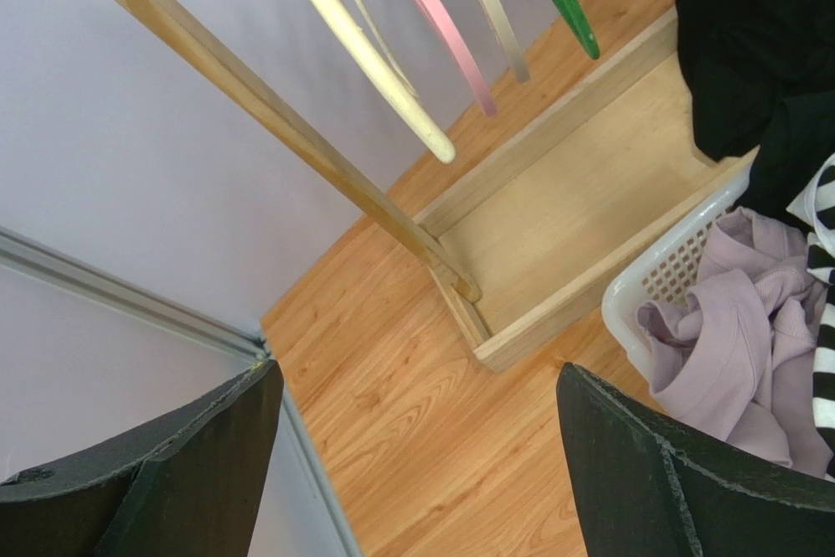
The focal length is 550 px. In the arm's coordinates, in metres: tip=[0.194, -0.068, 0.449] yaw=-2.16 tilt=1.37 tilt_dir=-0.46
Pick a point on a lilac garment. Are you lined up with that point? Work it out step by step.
Lilac garment: pixel (734, 339)
Where the gripper would land if lowered straight down: (681, 515)
Error right in the picture ≈ 0.076 m
Error up in the picture ≈ 0.102 m
Picture right, in the arm's axes = (cos(yaw), sin(yaw)) = (cos(-2.16), sin(-2.16)) = (-0.556, -0.831)
Picture up, in the arm's axes = (-sin(yaw), cos(yaw)) = (0.831, -0.556)
Move = error right × picture right + error up × picture up = 0.076 × (-0.556, -0.831) + 0.102 × (0.831, -0.556) = (0.043, -0.120) m
New position = tip + move = (0.194, -0.068) + (0.043, -0.120) = (0.237, -0.188) m
Length of the move = √(0.043² + (-0.120)²) = 0.127 m
Lined up (within 0.02 m)? 0.127 ≥ 0.02, so no
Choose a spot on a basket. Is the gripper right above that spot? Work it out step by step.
Basket: pixel (665, 270)
Where the gripper would land if lowered straight down: (681, 515)
Error right in the picture ≈ 0.035 m (measured parallel to the ground, though from here the point appears left of the landing spot)
Error up in the picture ≈ 0.199 m
Picture right, in the arm's axes = (cos(yaw), sin(yaw)) = (cos(-2.16), sin(-2.16)) = (-0.556, -0.831)
Picture up, in the arm's axes = (-sin(yaw), cos(yaw)) = (0.831, -0.556)
Move = error right × picture right + error up × picture up = 0.035 × (-0.556, -0.831) + 0.199 × (0.831, -0.556) = (0.146, -0.140) m
New position = tip + move = (0.194, -0.068) + (0.146, -0.140) = (0.340, -0.208) m
Length of the move = √(0.146² + (-0.140)²) = 0.202 m
Lined up (within 0.02 m)? 0.202 ≥ 0.02, so no
